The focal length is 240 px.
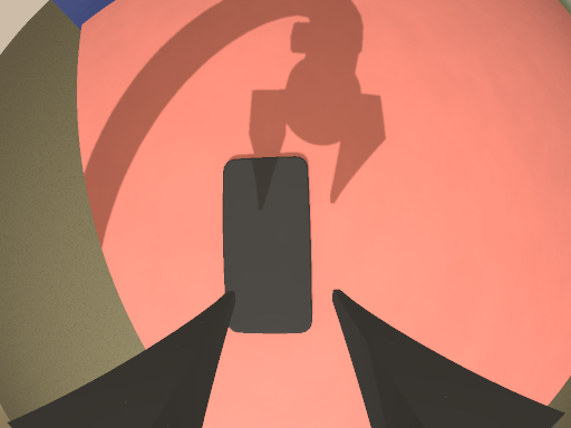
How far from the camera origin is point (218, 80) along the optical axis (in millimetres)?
208

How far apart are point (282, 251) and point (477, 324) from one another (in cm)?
22.2

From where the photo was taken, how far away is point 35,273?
0.888m

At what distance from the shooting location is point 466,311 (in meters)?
0.182

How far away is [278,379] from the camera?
181 millimetres

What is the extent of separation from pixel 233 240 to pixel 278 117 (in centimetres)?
11.2

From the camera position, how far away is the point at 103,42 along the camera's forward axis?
0.735 feet

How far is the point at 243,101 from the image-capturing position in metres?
0.205

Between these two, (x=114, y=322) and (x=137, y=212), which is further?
(x=114, y=322)

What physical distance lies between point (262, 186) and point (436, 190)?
157 millimetres

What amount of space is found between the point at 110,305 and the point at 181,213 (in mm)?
1070

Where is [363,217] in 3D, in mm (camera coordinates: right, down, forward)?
(64, 3, 193)

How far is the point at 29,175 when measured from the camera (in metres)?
0.949

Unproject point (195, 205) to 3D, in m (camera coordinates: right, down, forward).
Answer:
(-0.076, -0.007, 0.197)

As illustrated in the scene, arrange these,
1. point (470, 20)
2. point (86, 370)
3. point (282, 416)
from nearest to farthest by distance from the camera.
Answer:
1. point (282, 416)
2. point (470, 20)
3. point (86, 370)

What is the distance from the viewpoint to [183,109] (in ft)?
0.676

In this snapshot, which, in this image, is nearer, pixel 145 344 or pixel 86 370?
pixel 145 344
